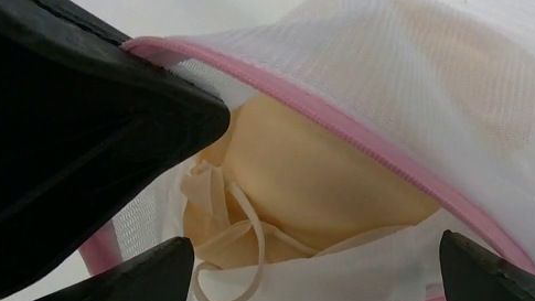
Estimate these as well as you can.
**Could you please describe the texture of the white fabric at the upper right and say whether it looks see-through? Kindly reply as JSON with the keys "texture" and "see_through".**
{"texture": "fine mesh", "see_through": true}

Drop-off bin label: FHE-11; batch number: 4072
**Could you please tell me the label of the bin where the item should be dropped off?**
The drop-off bin label is FHE-11.

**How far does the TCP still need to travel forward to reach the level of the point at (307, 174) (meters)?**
0.044

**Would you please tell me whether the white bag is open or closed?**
Open, with contents visible

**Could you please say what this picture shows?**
It is a close-up of black gripper parts at a white mesh bag with pink trim, which holds some smooth beige fabric with a thin strap or cord.

